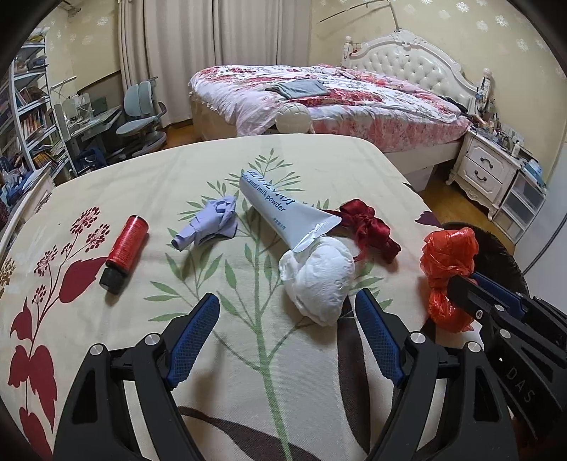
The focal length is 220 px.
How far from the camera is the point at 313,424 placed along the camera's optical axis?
0.087 m

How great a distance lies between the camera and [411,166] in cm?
100.7

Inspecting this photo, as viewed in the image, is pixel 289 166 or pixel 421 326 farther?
pixel 289 166

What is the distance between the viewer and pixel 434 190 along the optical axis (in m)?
1.378

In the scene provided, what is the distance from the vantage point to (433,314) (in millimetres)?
119

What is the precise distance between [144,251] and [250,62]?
9.764ft

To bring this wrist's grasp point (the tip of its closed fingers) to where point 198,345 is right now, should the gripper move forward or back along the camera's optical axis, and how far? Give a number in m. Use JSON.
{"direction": "back", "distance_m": 0.044}

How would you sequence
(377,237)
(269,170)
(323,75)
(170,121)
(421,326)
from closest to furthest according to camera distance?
(421,326)
(377,237)
(269,170)
(323,75)
(170,121)

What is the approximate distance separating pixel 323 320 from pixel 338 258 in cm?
3.6

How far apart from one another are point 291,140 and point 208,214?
0.709ft

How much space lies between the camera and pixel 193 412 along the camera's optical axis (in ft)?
0.285

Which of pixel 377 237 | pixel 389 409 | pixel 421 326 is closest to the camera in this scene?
pixel 389 409

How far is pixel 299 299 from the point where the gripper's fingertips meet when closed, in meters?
0.012

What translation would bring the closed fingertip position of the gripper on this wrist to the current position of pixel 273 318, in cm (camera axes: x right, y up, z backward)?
(-0.7, -1.6, -0.2)

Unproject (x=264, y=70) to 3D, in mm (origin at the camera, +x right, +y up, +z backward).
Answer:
(-186, 1557, -1567)

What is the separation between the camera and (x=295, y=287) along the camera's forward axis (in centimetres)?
12.3

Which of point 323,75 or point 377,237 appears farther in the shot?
point 323,75

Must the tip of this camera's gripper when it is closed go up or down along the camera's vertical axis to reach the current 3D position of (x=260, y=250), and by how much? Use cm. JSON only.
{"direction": "up", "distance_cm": 2.5}

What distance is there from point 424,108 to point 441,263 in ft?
4.070

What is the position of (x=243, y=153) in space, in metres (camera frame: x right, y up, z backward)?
(-0.058, 0.121, -0.289)

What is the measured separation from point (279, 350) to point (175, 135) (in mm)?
2631

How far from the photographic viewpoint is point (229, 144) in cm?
31.3

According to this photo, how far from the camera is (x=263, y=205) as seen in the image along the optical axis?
16.0 cm

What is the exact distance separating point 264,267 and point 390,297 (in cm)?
9.7

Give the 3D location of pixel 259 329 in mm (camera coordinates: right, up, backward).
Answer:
(-16, -57, -127)

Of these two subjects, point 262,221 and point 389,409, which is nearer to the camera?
point 389,409

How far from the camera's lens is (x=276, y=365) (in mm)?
112
